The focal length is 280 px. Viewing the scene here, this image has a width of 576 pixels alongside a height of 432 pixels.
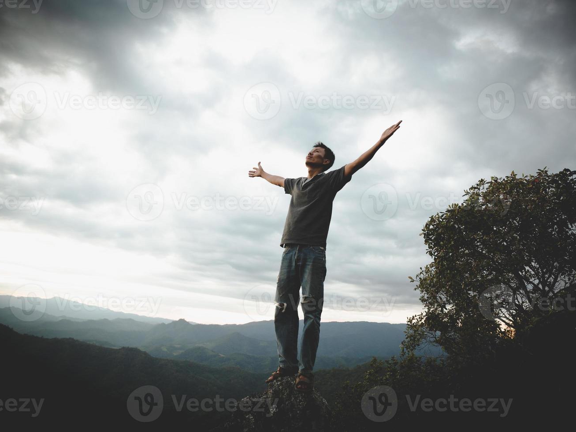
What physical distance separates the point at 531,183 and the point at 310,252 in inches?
441

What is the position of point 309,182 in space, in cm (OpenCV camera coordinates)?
(38, -59, 495)

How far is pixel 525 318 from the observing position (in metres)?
9.12

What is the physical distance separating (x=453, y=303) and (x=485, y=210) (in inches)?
150

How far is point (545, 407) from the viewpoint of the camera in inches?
329

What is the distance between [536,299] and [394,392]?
6.11 m

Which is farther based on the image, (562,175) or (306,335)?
(562,175)

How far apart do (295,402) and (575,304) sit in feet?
31.3

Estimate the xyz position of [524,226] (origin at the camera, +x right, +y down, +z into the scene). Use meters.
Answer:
(8.84, 0.40, 10.42)

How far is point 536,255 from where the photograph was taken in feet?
32.3

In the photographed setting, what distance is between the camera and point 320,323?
4168mm

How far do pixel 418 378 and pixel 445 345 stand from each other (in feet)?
5.41

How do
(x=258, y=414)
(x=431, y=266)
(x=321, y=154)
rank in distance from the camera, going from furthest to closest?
(x=431, y=266) → (x=321, y=154) → (x=258, y=414)

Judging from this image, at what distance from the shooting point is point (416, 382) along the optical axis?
10.7 meters

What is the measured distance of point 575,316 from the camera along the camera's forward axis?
8.20 m

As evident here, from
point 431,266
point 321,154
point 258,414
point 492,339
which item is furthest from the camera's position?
point 431,266

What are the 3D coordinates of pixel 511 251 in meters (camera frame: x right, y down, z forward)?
(8.18, 1.28, 10.23)

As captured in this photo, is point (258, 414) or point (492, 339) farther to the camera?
point (492, 339)

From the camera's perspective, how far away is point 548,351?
8.68 meters

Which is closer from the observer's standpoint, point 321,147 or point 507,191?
point 321,147

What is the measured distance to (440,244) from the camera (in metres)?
11.3

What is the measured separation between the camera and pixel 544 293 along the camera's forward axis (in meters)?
9.96

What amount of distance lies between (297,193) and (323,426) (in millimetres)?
3469
